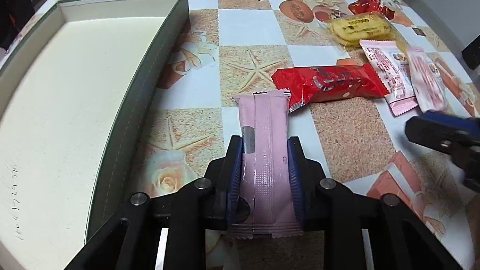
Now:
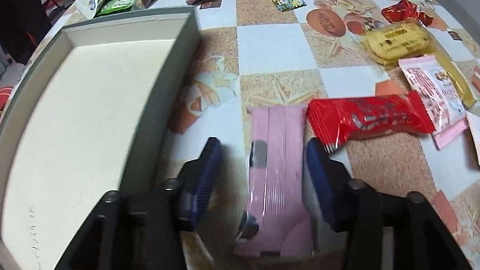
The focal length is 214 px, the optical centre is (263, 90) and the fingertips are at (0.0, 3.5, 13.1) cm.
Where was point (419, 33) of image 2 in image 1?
[380, 22]
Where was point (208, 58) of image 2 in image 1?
[193, 32]
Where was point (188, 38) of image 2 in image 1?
[178, 14]
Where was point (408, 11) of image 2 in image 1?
[372, 5]
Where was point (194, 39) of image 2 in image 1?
[183, 16]
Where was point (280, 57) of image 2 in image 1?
[254, 34]
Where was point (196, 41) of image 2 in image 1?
[184, 18]
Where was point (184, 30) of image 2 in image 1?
[175, 7]
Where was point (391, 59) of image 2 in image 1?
[353, 40]
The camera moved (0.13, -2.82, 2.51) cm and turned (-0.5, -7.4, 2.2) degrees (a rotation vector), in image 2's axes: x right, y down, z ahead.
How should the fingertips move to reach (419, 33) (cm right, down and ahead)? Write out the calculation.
In image 1: (380, 22)
Lens distortion: large, but it mostly cancels out here
With the camera's turn undone = (380, 22) rotated by (0.5, 7.4, -2.2) degrees = (416, 9)
Disparity in y = 9 - 33 = -24 px
Pixels from centre = 9 - 90 = -81 px
Depth = (focal length * move down - pixels from centre * move ahead) / disparity = (214 * (-2.82) - (-81) * 2.51) / (-24) = (-603.48 - (-203.31)) / (-24) = -400.17 / (-24) = 16.7 cm
Right of the camera ~ 15.6 cm
Down from the camera ~ -5.7 cm
Offset = (right, down, depth) - fingertips = (15.6, -5.7, 16.7) - (0.0, 3.5, 13.1) = (15.6, -9.2, 3.6) cm
Between the fingers? no
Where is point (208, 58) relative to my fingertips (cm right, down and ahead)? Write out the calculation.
In image 1: (193, 32)
Lens distortion: too large to triangulate
Depth by eye ~ 17.3 cm
Right of the camera ~ -4.6 cm
Down from the camera ~ -2.6 cm
Offset = (right, down, depth) - fingertips = (-4.6, -2.6, 17.3) - (0.0, 3.5, 13.1) = (-4.6, -6.1, 4.2) cm
Between the fingers? no
